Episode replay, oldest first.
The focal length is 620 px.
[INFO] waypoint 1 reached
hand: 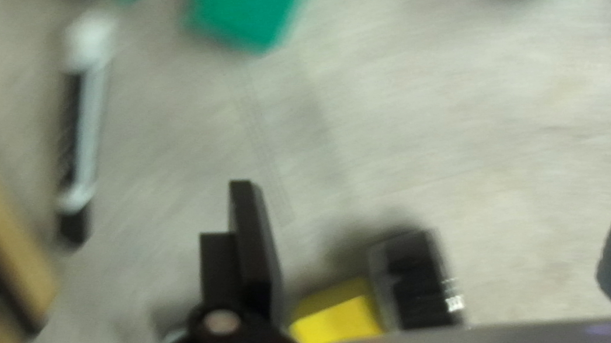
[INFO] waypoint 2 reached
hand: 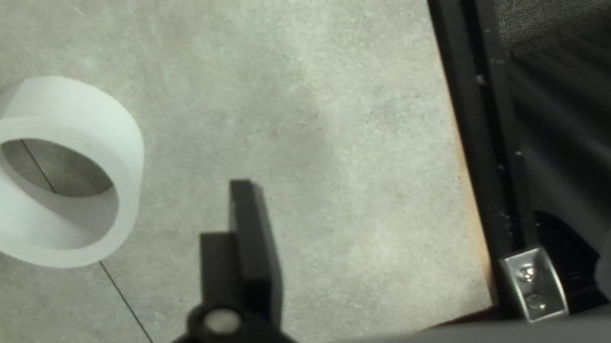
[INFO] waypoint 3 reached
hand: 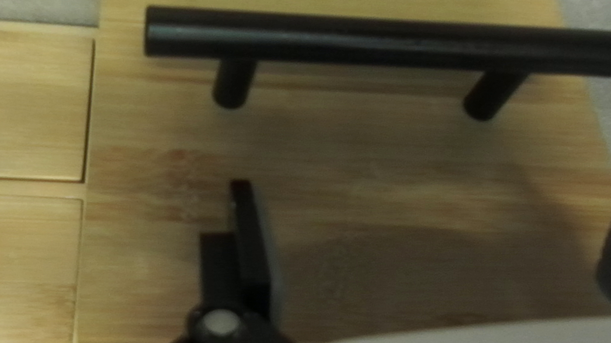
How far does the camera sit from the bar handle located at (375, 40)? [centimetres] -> 16.2 centimetres.
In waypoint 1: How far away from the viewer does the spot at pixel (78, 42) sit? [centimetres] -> 28.4 centimetres.
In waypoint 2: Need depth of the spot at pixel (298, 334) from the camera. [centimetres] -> 31.5 centimetres.
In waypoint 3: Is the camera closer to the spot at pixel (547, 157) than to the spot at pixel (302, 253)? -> No.
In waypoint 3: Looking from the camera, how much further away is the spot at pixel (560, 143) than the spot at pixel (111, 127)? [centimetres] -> 3.3 centimetres.
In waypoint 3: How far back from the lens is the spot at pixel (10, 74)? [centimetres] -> 24.1 centimetres.
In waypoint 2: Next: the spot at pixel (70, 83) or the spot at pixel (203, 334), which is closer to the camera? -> The spot at pixel (203, 334).
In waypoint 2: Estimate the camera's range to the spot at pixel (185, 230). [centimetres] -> 27.5 centimetres.
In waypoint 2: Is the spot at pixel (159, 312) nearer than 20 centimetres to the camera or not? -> No.
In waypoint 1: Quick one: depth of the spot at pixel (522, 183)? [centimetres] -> 31.9 centimetres.
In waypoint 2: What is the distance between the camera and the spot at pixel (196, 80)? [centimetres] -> 24.5 centimetres.
